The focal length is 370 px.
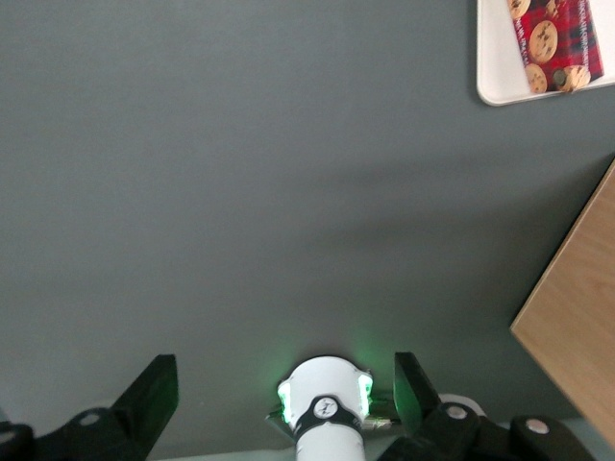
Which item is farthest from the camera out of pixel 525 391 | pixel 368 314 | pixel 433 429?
pixel 525 391

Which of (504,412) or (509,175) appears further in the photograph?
(504,412)

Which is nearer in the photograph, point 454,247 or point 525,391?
point 454,247

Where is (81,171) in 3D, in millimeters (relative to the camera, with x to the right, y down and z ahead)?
(-344, -96, 557)

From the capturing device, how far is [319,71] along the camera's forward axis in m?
0.51

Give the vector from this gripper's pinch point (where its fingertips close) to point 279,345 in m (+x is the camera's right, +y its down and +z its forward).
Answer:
(-0.047, 0.156, 0.542)

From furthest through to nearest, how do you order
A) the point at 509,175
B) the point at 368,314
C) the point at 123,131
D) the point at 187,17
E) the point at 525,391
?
the point at 525,391
the point at 368,314
the point at 509,175
the point at 123,131
the point at 187,17

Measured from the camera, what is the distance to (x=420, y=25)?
19.52 inches

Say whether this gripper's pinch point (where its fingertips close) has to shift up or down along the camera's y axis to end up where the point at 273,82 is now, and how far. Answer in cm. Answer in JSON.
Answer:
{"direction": "up", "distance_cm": 26.5}

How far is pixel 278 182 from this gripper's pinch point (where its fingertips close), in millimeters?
434

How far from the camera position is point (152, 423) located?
12.6 cm

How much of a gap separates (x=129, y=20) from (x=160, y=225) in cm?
28.7

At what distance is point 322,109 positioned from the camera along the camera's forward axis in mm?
533

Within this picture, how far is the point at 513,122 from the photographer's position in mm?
550

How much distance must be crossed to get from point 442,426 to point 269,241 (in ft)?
1.73

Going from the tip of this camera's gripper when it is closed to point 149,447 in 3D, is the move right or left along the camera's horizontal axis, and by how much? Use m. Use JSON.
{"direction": "left", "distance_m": 0.041}

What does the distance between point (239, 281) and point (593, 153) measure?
60.0 cm

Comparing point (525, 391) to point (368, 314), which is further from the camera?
point (525, 391)

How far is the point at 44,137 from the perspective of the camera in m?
0.54

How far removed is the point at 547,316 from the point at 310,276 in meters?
0.40

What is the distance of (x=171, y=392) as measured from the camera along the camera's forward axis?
14.4 centimetres

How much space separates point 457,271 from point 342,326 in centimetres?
22.8

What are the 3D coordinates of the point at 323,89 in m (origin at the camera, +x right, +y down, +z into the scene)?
(0.018, -0.205, 0.522)

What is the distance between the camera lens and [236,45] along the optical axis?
0.50 meters

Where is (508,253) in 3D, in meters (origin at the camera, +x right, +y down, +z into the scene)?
(0.343, 0.030, 0.641)

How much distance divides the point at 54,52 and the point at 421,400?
1.993 ft

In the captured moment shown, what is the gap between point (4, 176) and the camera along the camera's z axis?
558 millimetres
